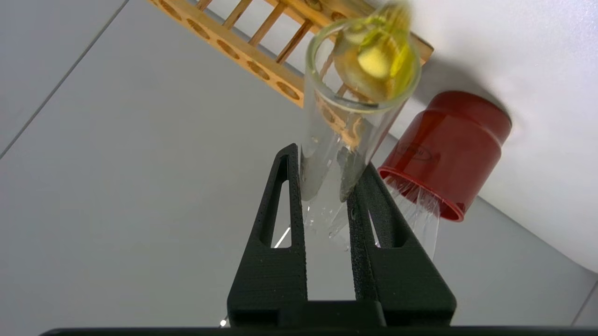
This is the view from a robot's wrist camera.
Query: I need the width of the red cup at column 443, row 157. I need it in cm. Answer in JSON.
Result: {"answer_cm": 7.5}
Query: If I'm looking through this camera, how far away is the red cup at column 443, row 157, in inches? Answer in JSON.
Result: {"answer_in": 9.2}
